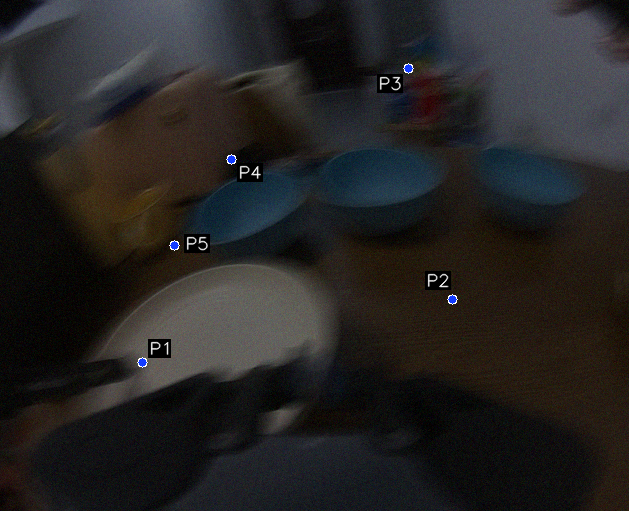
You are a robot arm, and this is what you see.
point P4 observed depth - 47.7 cm
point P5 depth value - 44.7 cm
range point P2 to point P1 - 28.7 cm
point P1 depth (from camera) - 18.6 cm
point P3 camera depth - 192.1 cm
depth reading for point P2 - 27.6 cm
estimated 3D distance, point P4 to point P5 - 18.2 cm
